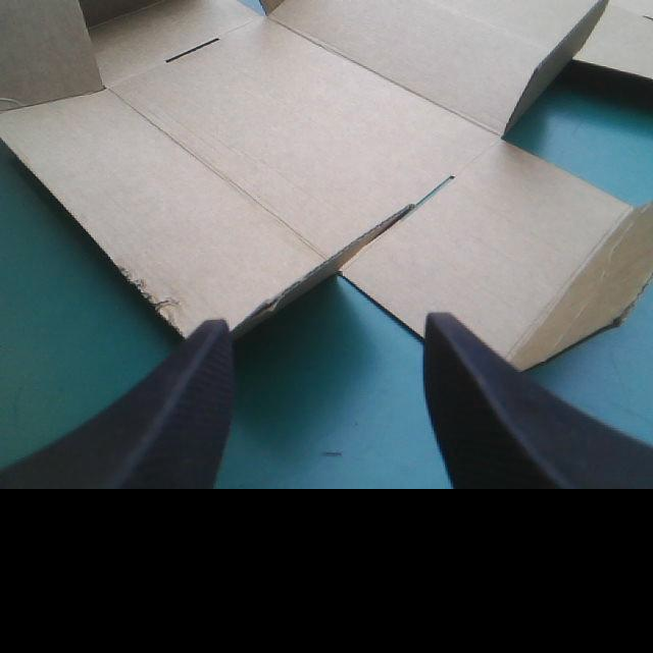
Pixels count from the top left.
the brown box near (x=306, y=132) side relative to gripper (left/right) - Left.
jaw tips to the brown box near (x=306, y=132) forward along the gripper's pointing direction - 28.8cm.
